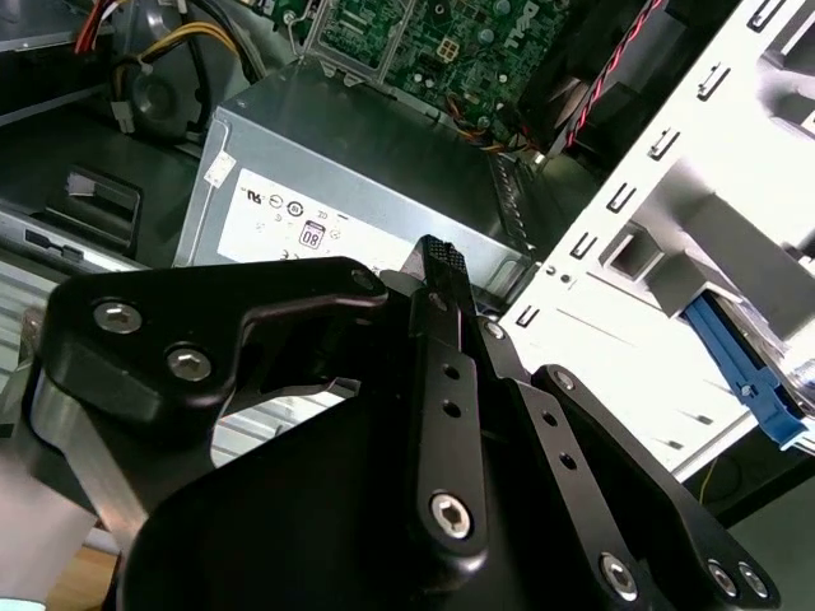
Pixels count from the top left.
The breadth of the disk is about 2.1 centimetres.
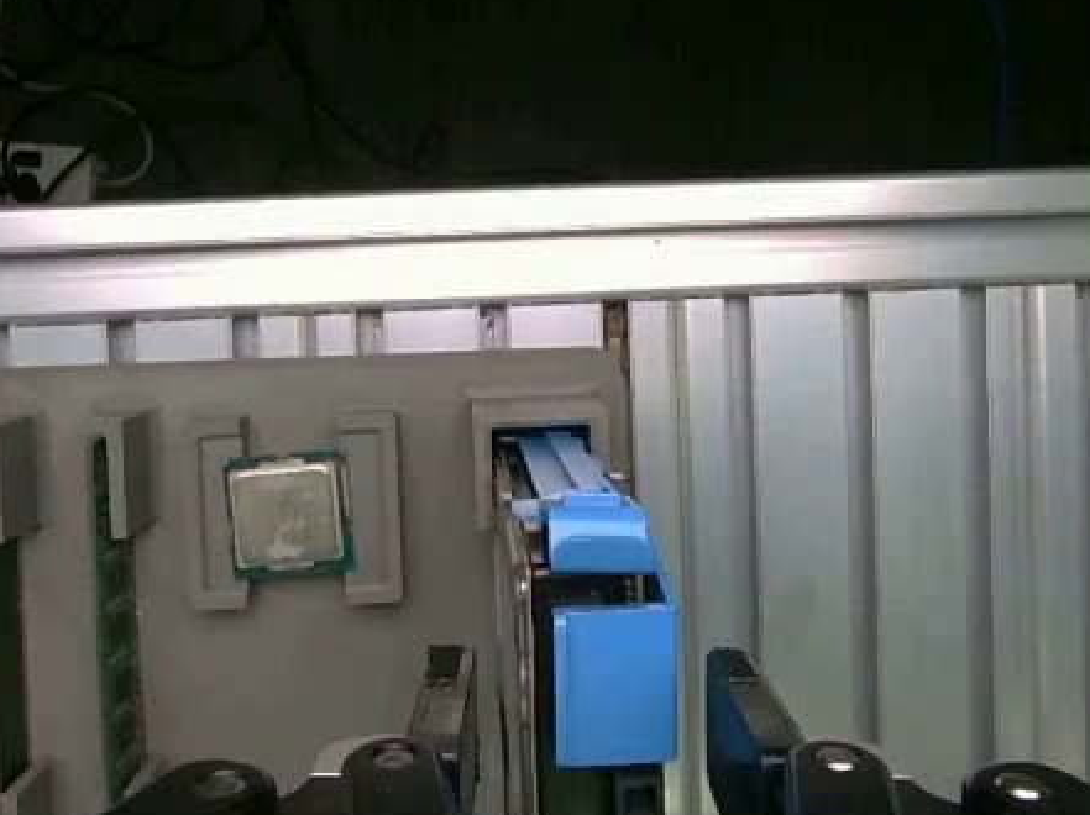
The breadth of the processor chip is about 3.5 centimetres.
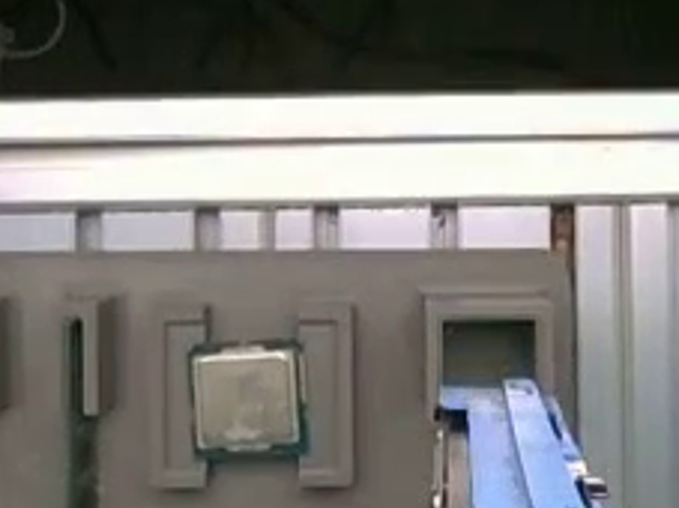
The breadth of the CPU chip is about 3.4 centimetres.
